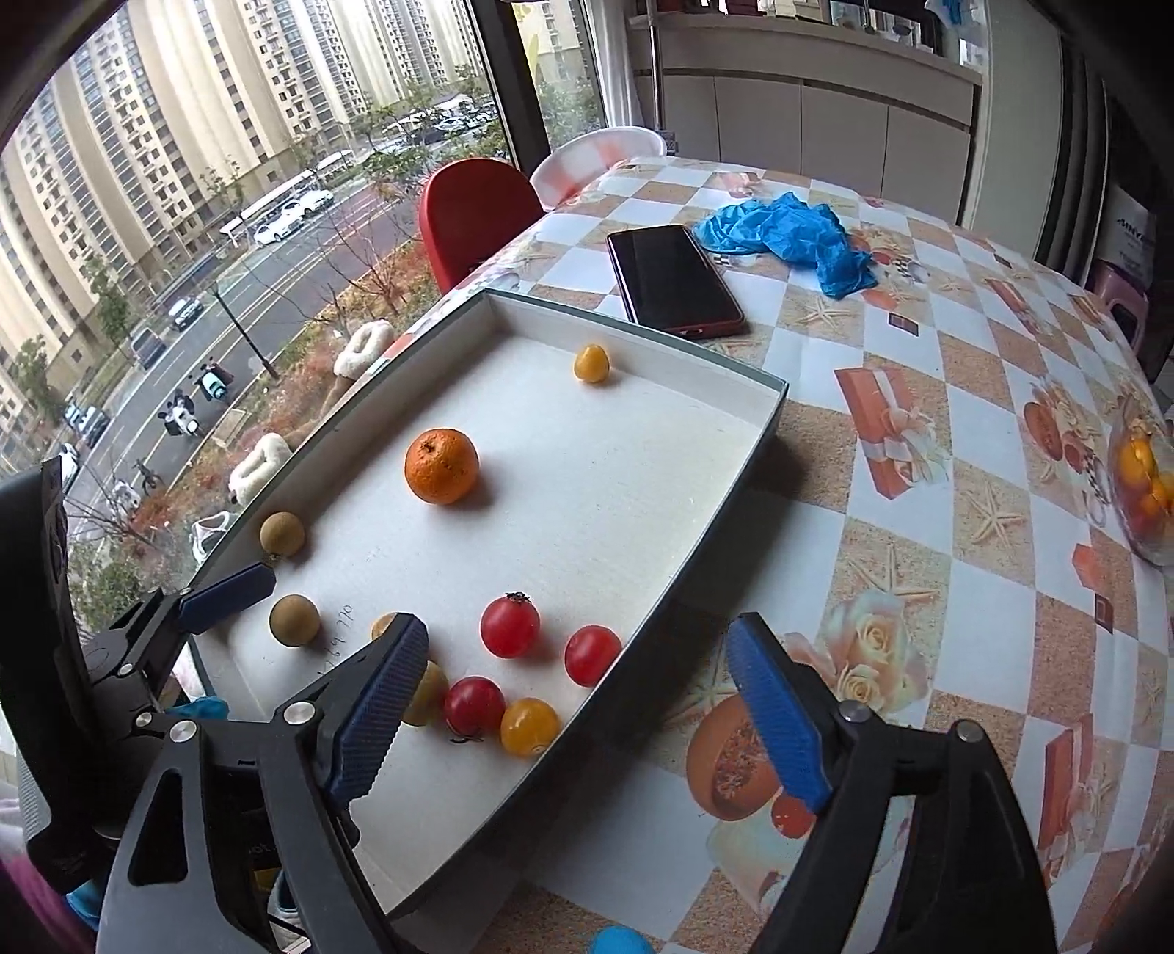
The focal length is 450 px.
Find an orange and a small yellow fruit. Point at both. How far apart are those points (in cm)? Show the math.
Orange: pixel (441, 467), depth: about 20.2 cm
Small yellow fruit: pixel (591, 364), depth: about 24.5 cm
Difference across the image: about 9.4 cm
Depth difference = 24.5 - 20.2 = 4.3 cm
Distance = sqrt(difference across the image^2 + depth difference^2) = sqrt(9.4^2 + 4.3^2) = 10.3 cm
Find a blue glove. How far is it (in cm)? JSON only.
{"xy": [793, 235], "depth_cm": 28.6}
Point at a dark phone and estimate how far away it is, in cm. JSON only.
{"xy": [672, 279], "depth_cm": 29.5}
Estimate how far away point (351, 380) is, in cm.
82.9
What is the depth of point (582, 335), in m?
0.26
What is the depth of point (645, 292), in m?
0.29
